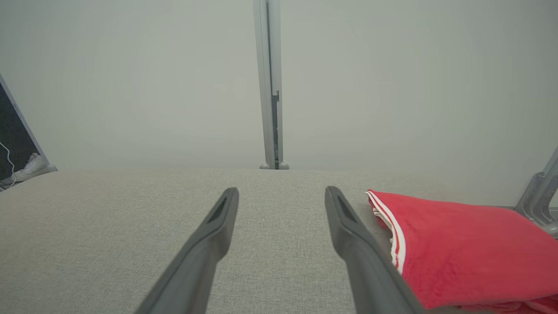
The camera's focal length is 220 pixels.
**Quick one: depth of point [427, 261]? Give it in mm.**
I'd say 220 millimeters.

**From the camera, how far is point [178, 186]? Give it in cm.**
Close to 45.1 centimeters.

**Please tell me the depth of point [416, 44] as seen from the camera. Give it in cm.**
That's 61.3 centimeters.

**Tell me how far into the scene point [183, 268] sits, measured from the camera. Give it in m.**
Its depth is about 0.063 meters.

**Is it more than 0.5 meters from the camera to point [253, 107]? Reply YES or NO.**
YES

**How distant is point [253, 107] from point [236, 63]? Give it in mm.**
Straight line: 145 millimeters.

